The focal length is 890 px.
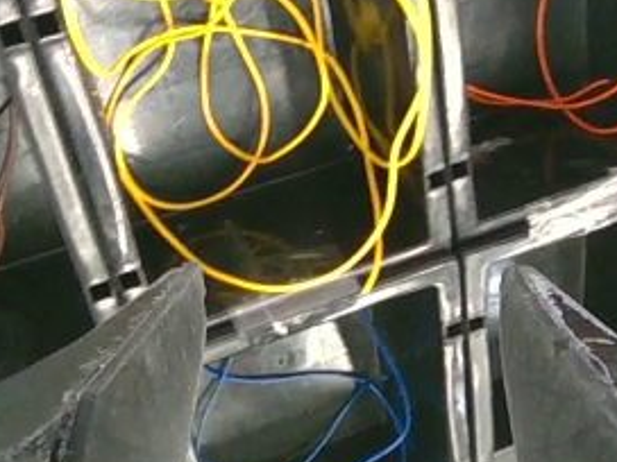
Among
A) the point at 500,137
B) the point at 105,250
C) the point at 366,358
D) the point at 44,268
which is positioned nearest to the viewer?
the point at 105,250

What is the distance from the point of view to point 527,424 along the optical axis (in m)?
0.126

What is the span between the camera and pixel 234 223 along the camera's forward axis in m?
0.361

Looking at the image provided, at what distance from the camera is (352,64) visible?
0.349 m

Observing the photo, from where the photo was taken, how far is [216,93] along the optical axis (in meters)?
0.355

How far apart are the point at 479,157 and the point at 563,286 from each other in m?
0.132

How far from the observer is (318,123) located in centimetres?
37.5

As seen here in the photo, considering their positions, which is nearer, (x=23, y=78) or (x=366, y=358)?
(x=23, y=78)

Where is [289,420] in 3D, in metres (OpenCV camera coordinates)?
(-0.009, 0.094, 0.451)

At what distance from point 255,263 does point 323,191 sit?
0.053 meters

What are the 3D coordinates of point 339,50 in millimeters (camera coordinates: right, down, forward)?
(13, -74, 358)

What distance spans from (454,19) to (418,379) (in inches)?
6.65

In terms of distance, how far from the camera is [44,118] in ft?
0.856

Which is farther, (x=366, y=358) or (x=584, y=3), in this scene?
(x=366, y=358)

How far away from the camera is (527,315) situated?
125 mm

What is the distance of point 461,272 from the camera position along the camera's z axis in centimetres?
33.5

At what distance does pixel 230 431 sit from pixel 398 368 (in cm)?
9.1

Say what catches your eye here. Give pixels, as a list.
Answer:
- thin blue cable (307, 438)
